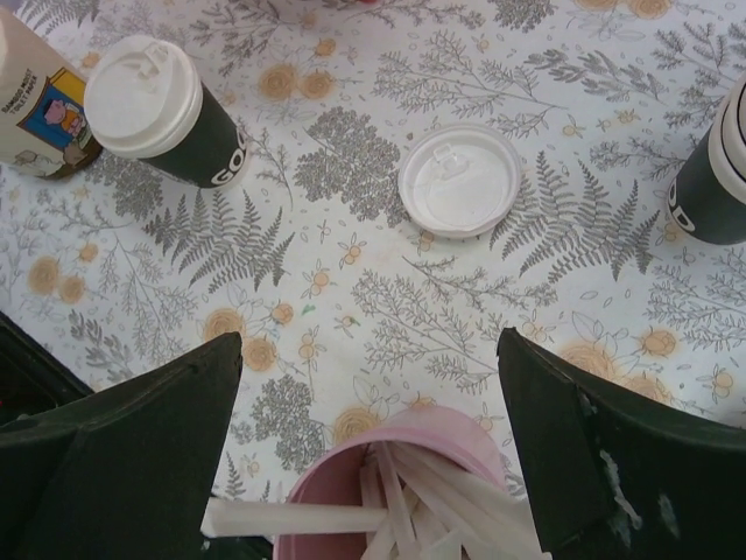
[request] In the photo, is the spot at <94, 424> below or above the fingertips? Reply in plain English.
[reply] The spot at <94, 424> appears below the fingertips in the photo.
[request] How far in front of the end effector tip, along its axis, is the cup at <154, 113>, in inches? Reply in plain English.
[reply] Looking down the gripper's axis, the fingertips are behind the cup at <154, 113> by 8.3in.
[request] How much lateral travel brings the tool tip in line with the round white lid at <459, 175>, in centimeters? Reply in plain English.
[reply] Measured sideways from the fingers, the position of the round white lid at <459, 175> is 6.8cm right.
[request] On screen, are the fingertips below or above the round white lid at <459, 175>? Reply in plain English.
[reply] In the image, the fingertips are below the round white lid at <459, 175>.
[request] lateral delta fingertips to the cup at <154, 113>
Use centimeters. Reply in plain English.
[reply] Centering the tool tip on the cup at <154, 113> calls for a sideways translation of 15.1cm left.
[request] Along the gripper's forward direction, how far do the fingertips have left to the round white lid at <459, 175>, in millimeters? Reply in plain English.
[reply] Measured along the approach axis, the fingertips are short of the round white lid at <459, 175> by 217mm.
